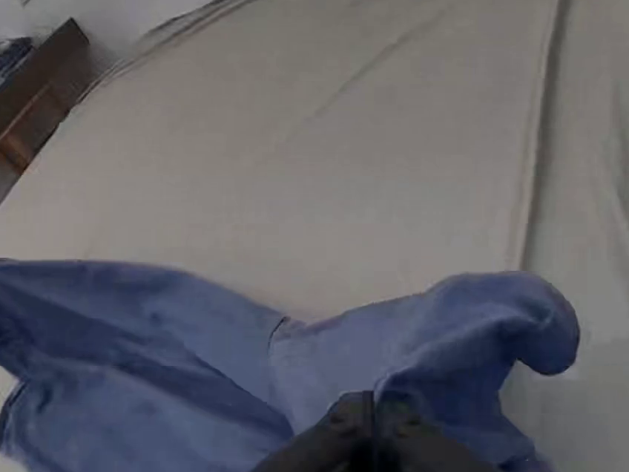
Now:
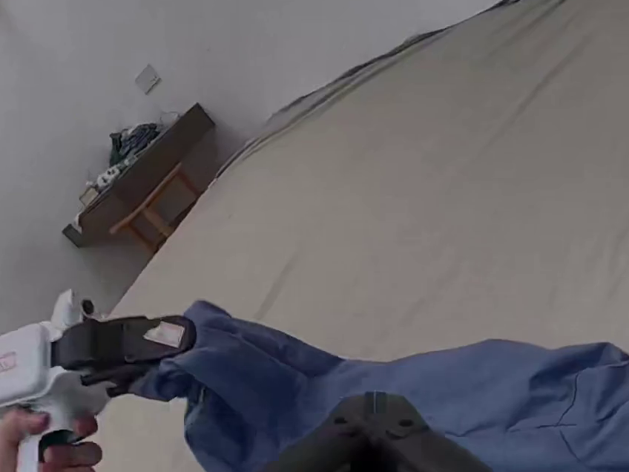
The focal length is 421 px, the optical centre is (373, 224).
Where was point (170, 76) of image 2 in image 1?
out of view
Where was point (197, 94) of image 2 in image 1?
[72, 8]
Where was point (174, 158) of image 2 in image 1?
[44, 77]
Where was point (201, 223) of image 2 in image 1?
[53, 158]
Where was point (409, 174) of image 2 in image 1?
[227, 139]
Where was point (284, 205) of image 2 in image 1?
[118, 152]
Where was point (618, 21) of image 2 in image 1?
out of view
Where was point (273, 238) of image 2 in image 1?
[99, 192]
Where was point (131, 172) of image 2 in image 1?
out of view
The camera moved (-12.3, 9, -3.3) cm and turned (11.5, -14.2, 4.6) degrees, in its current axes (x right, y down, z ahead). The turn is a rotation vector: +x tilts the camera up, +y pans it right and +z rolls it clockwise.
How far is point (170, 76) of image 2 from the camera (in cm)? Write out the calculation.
Match in image 1: out of view, so can't triangulate
Depth ~ 173.2 cm
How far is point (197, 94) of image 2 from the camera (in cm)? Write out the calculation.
Match in image 1: (72, 8)
Lens distortion: too large to triangulate
Depth ~ 176.8 cm
